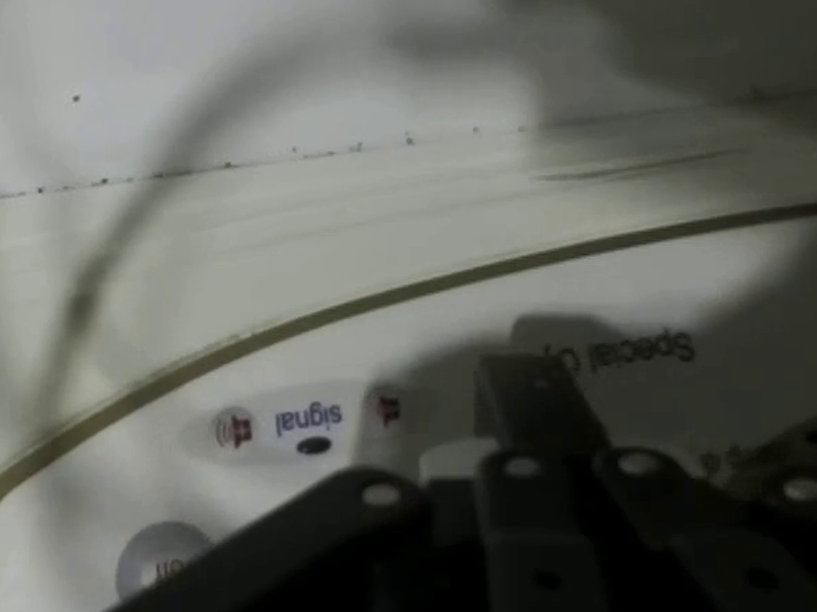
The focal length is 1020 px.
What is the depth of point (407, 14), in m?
0.190
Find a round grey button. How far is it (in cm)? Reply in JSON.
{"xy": [157, 541], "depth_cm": 18.4}
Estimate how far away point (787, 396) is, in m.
0.194
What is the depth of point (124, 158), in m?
0.205
